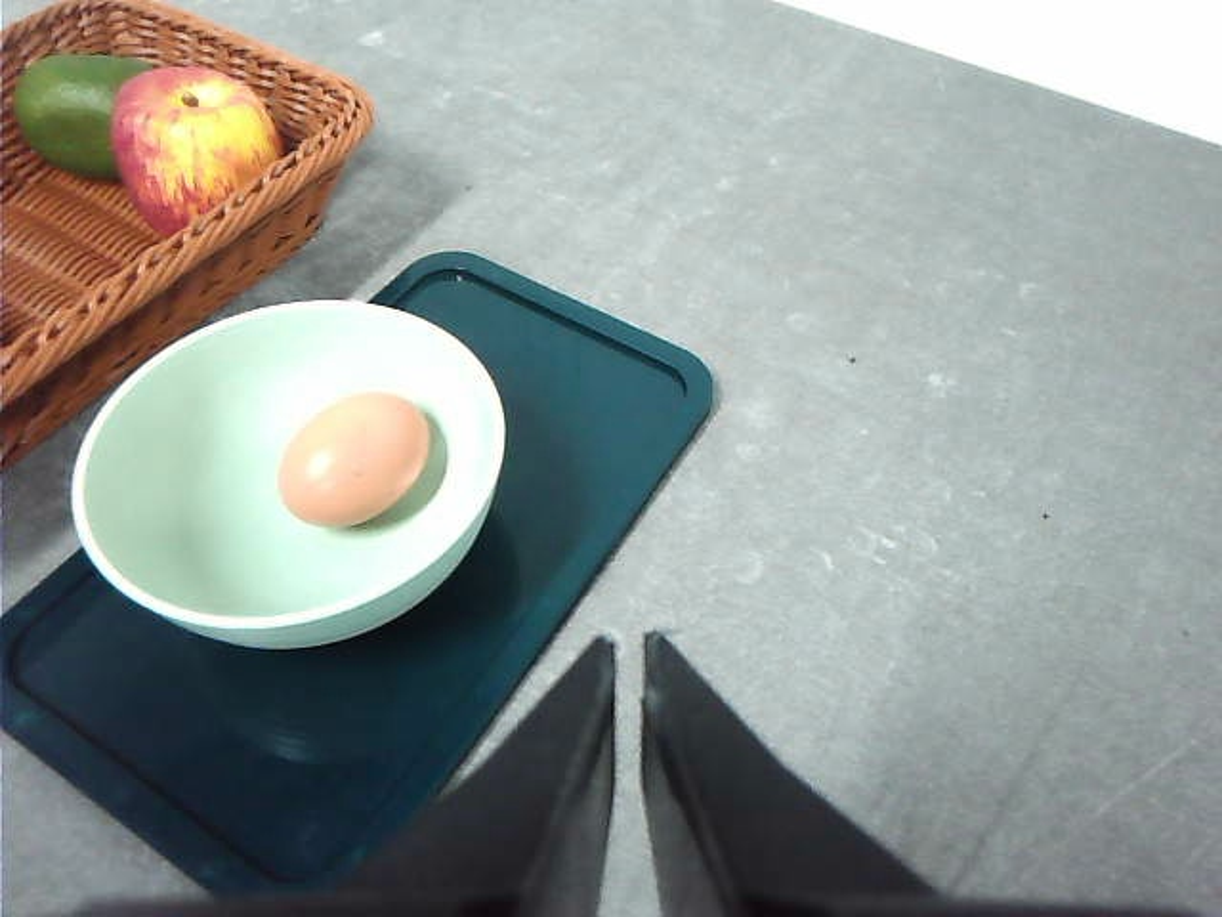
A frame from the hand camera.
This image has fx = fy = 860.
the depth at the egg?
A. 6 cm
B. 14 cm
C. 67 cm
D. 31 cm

D

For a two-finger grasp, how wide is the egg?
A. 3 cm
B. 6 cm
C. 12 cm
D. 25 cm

B

